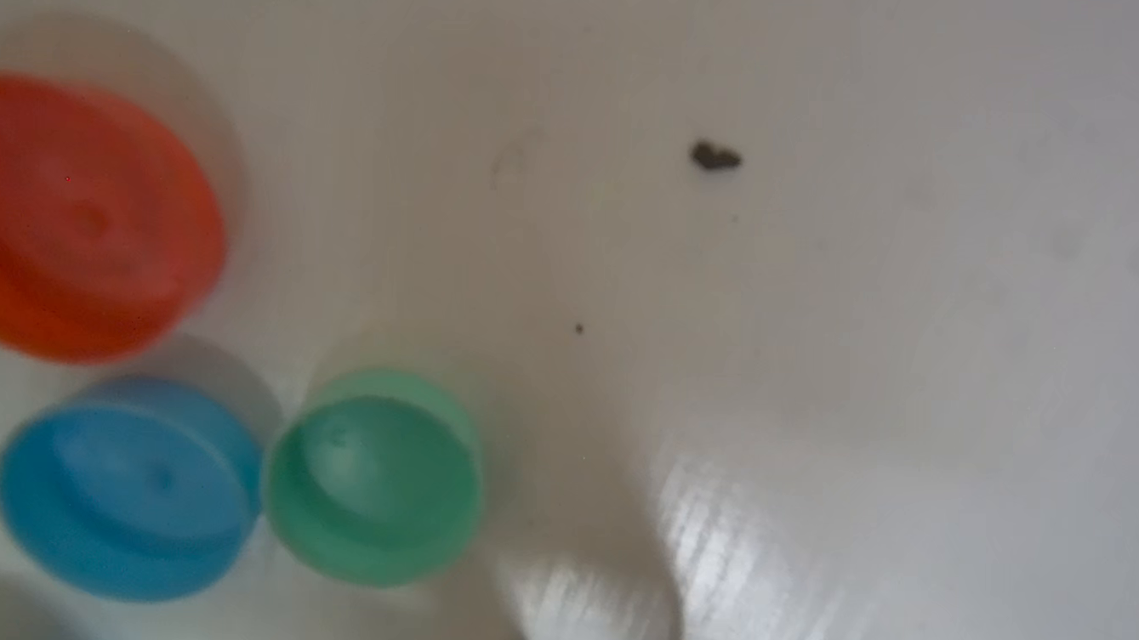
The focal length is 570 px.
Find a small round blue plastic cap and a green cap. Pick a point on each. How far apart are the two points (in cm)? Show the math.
Small round blue plastic cap: at (125, 484), depth ≈ 6.9 cm
Green cap: at (375, 481), depth ≈ 7.4 cm
Difference in the image plane ≈ 2.9 cm
Depth difference = 7.4 − 6.9 = 0.5 cm
Total distance = √(difference in the image plane² + depth difference²) = √(2.9² + 0.5²) = 2.9 cm
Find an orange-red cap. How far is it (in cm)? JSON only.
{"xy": [52, 208], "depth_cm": 5.9}
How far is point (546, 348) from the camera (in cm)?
7.4
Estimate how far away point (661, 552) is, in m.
0.089
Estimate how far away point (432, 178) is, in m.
0.065
